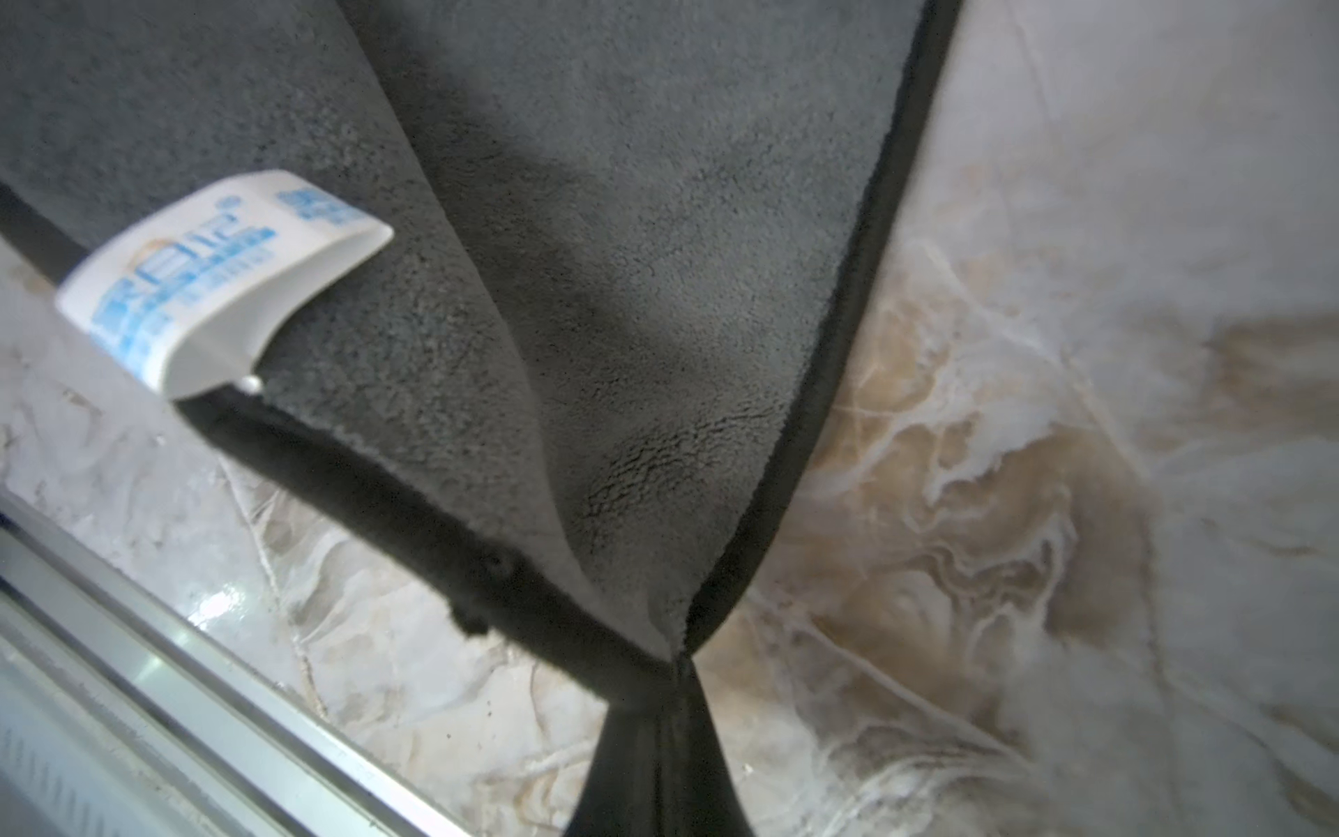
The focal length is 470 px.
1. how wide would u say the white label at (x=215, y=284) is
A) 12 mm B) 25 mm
B)
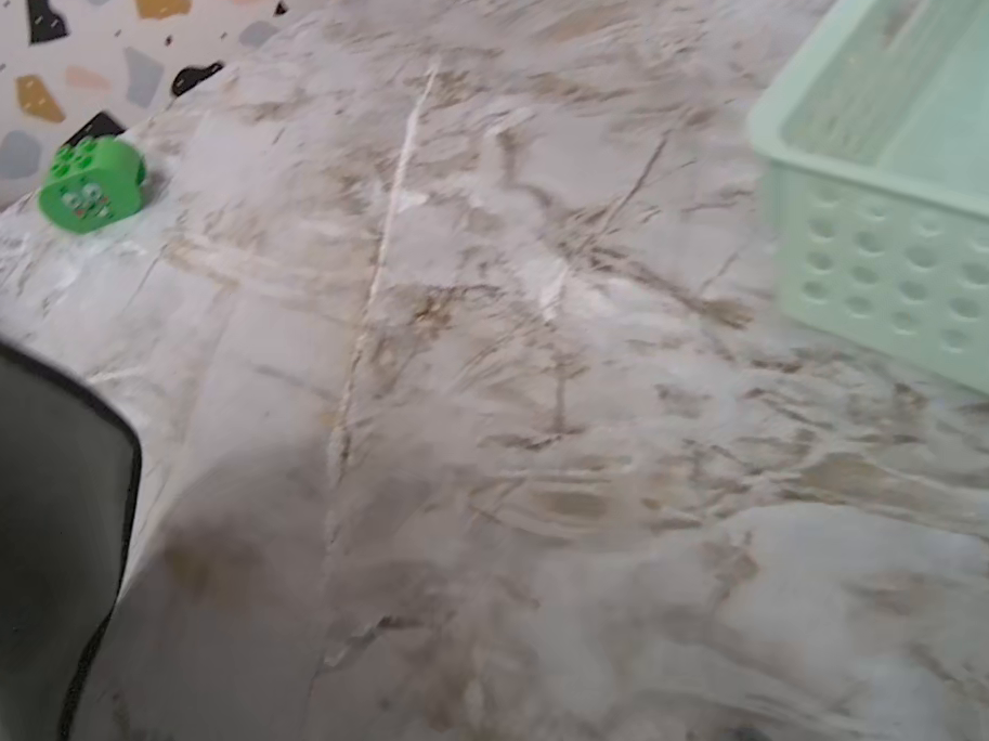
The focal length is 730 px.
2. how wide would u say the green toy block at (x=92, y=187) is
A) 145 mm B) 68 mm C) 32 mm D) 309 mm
B)
